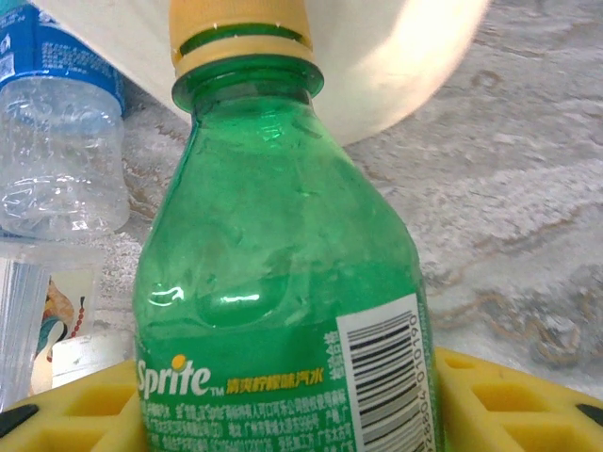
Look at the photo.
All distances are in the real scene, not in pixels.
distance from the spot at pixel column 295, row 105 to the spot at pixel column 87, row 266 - 0.17 m
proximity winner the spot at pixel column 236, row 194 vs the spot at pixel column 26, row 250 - the spot at pixel column 236, row 194
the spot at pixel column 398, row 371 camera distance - 0.06 m
